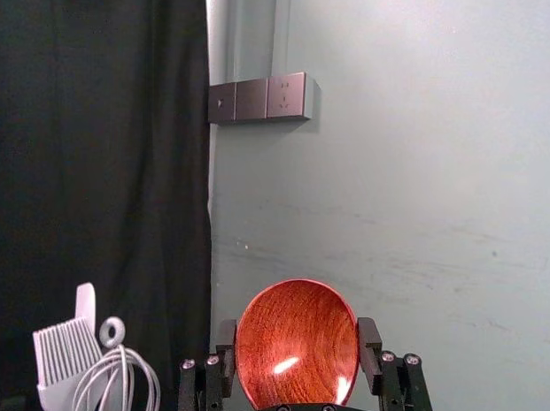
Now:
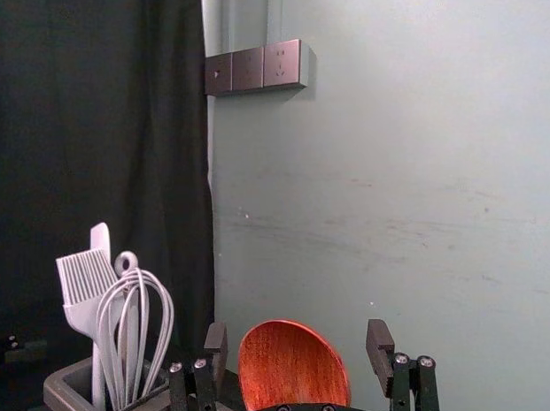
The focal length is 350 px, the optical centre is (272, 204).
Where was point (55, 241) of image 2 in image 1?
[48, 270]
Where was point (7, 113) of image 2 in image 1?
[6, 139]
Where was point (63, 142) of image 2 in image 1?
[61, 169]
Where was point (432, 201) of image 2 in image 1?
[438, 241]
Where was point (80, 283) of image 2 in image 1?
[57, 360]
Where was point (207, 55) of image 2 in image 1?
[211, 83]
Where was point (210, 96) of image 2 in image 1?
[213, 124]
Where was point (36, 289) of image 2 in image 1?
[25, 319]
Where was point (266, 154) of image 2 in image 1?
[267, 184]
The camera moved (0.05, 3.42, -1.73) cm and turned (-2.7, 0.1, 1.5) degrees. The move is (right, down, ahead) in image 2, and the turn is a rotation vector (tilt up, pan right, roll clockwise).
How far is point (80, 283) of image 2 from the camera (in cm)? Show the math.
Same point in image 1: (57, 360)
Lens distortion: small
With the camera's turn undone = (57, 360) rotated by (2.7, -0.1, -1.5) degrees = (64, 346)
Parallax in y = 346 − 283 = 63 px
Pixels from centre = 346 − 204 = 142 px
Depth = (focal length × move down − pixels from centre × move ahead) / parallax = (350 × 3.42 − 142 × (-1.73)) / 63 = (1197 − (-245.66)) / 63 = 1442.66 / 63 = 22.9 cm
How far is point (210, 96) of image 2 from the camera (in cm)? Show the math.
Same point in image 1: (213, 124)
Lens distortion: small
With the camera's turn undone = (213, 124) rotated by (2.7, -0.1, -1.5) degrees = (209, 108)
Parallax in y = 108 − 96 = 12 px
Pixels from centre = 108 − 204 = -96 px
Depth = (focal length × move down − pixels from centre × move ahead) / parallax = (350 × 3.42 − (-96) × (-1.73)) / 12 = (1197 − 166.08) / 12 = 1030.92 / 12 = 85.9 cm
